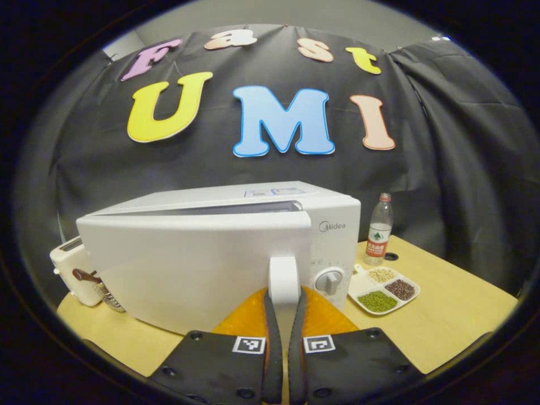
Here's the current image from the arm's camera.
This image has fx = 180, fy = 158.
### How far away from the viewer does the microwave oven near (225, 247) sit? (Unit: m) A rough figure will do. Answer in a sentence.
The estimated depth of the microwave oven near (225, 247) from the camera is 0.14 meters.

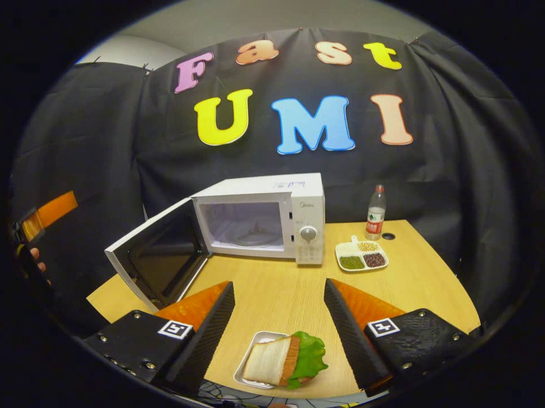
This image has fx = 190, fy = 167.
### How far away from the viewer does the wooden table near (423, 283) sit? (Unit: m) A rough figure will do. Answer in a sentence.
The estimated depth of the wooden table near (423, 283) from the camera is 0.32 meters.

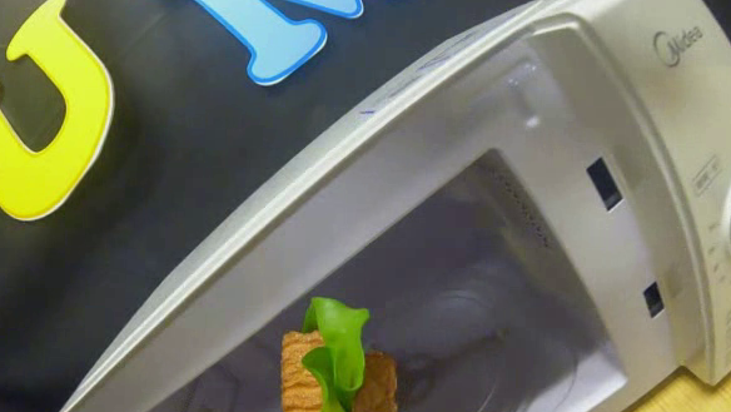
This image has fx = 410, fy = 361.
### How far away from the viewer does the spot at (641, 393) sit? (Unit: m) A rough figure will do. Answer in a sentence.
The estimated depth of the spot at (641, 393) from the camera is 0.18 meters.

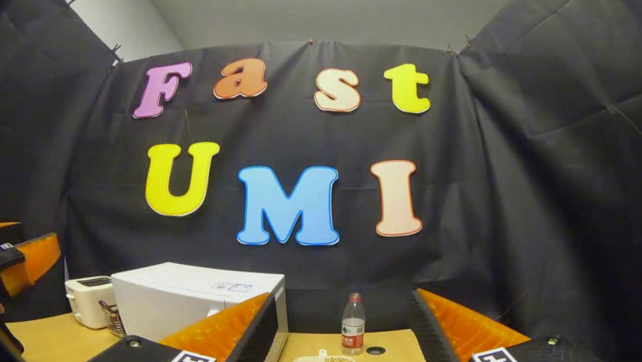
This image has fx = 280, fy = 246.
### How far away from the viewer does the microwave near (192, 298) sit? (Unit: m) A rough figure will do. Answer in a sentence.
The estimated depth of the microwave near (192, 298) from the camera is 0.48 meters.

